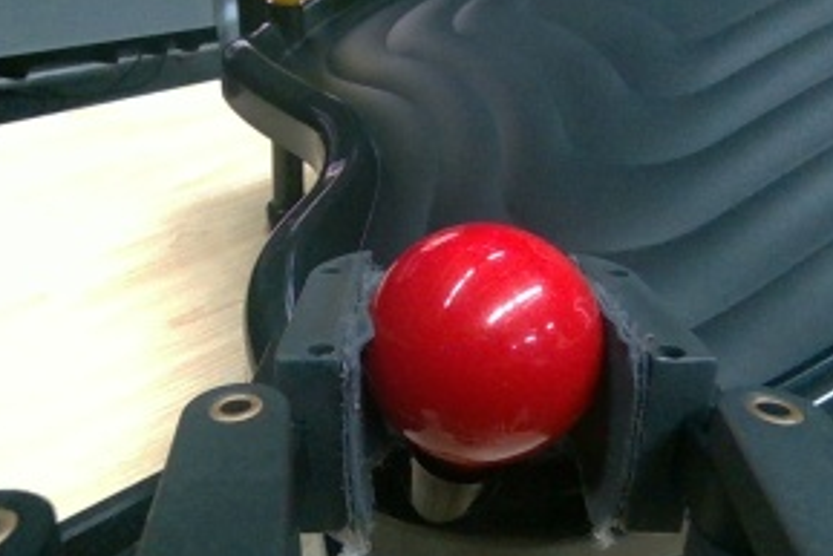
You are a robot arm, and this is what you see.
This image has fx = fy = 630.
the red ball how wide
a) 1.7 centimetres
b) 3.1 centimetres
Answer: b
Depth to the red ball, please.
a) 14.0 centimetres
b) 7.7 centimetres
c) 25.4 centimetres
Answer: b
